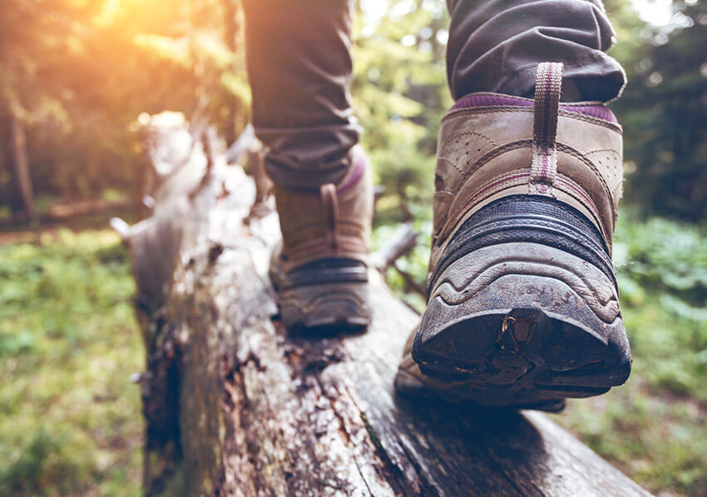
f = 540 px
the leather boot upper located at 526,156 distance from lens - 24.8 cm
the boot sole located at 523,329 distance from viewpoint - 21.3 cm
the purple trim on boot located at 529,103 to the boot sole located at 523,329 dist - 10.9 cm
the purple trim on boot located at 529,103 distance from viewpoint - 25.3 cm
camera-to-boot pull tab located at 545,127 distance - 24.3 cm
